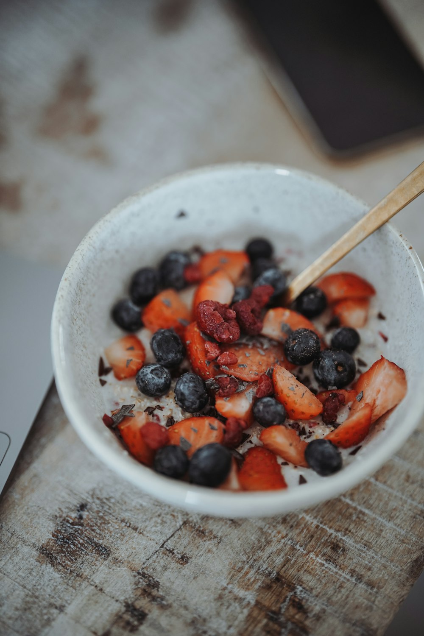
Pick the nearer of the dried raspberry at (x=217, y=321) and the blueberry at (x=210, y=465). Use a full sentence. Of the dried raspberry at (x=217, y=321) and the blueberry at (x=210, y=465), the one in front from the camera's view is the blueberry.
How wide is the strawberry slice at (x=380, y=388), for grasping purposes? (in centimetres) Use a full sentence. The width across the strawberry slice at (x=380, y=388) works out to 2.4 centimetres.
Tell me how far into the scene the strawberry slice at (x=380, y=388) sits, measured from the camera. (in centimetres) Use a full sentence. Looking through the camera, the strawberry slice at (x=380, y=388) is about 22.2 centimetres away.
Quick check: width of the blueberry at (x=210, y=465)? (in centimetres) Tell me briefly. Width-wise, the blueberry at (x=210, y=465) comes in at 1.6 centimetres.
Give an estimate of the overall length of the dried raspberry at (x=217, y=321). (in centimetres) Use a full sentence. At full length, the dried raspberry at (x=217, y=321) measures close to 2.1 centimetres.
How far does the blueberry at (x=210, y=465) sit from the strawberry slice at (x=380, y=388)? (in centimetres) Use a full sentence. Measured in 3D, the distance from the strawberry slice at (x=380, y=388) to the blueberry at (x=210, y=465) is 7.1 centimetres.
